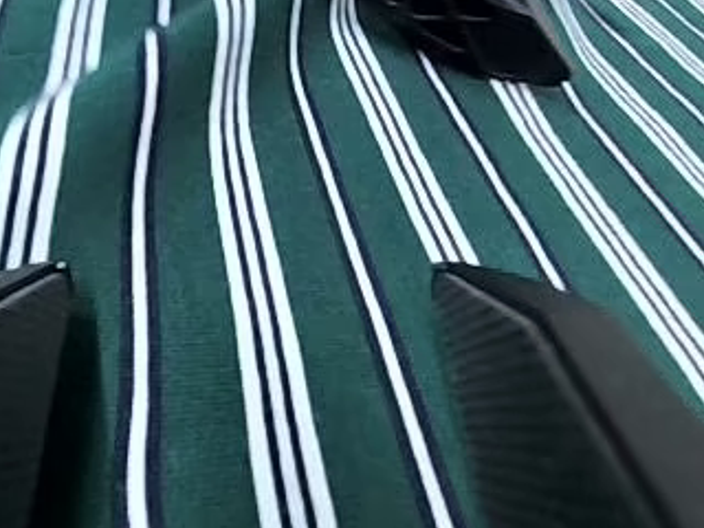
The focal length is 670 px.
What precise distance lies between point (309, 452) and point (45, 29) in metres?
0.11

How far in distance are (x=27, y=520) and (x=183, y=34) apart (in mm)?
101

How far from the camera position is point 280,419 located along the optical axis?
0.10 m

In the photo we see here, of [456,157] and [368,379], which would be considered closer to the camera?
[368,379]

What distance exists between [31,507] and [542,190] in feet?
0.40

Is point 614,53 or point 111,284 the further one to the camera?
point 614,53

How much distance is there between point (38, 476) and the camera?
87 millimetres

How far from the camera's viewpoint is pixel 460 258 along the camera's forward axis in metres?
0.14

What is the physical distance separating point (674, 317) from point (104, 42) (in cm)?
13.2

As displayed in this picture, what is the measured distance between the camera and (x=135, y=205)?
11.5 cm

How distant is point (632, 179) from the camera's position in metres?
0.17

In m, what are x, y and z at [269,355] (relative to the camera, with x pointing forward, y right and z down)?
(0.108, -0.013, 0.015)

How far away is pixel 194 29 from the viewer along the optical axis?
0.14 m

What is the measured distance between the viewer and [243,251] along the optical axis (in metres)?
0.12

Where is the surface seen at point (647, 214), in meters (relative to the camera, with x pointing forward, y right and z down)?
(0.164, 0.066, -0.012)

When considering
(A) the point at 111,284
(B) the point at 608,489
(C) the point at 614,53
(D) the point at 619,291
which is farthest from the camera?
(C) the point at 614,53

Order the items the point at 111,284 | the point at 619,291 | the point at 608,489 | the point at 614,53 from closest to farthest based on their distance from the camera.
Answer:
the point at 608,489
the point at 111,284
the point at 619,291
the point at 614,53

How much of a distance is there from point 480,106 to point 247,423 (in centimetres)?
10.8

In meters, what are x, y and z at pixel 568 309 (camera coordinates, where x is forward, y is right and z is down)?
(0.080, 0.024, 0.005)

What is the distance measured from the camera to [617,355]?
0.242 ft

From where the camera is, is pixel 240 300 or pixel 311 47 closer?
pixel 240 300

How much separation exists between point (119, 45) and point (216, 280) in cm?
6.3

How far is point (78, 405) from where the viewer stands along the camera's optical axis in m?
0.09
